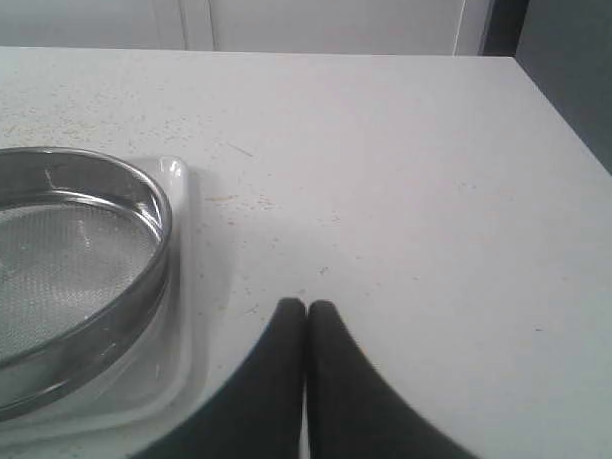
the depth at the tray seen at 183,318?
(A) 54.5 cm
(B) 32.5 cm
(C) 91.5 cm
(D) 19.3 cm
B

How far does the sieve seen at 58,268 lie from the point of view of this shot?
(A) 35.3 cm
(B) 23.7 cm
A

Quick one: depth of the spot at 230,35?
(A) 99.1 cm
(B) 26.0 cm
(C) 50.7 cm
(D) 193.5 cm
A

